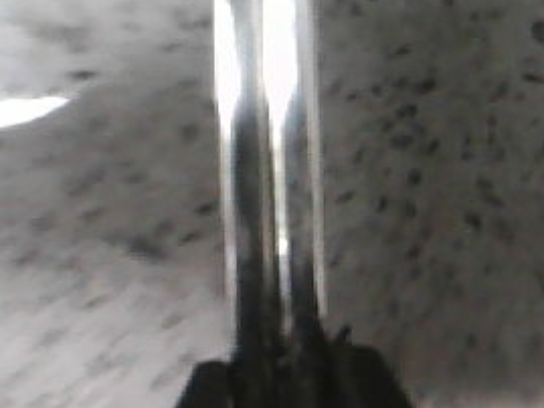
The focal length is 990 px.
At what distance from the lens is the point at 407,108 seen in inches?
4.90

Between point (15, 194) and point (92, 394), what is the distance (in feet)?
0.10

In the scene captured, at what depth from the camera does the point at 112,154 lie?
0.417 ft

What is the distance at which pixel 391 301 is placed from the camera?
5.28 inches

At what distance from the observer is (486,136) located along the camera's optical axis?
126 millimetres

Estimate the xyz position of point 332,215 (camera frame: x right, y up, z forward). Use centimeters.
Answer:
(0.8, -0.1, 13.0)

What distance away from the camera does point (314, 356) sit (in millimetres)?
116

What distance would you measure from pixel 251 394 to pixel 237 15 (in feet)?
0.14

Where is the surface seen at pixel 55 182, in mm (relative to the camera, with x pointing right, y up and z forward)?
(-28, 3, 129)

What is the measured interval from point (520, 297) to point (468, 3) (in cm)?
4.1

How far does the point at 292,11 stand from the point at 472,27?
24mm

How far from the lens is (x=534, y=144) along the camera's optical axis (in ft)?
0.41

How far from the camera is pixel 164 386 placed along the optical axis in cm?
14.0

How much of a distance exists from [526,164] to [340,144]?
2.4cm

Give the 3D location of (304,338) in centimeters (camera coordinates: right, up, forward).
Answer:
(0.4, -1.6, 11.6)

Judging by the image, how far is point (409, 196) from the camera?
0.13 m

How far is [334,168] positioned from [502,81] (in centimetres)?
2.4

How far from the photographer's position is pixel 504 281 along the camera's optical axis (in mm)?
133
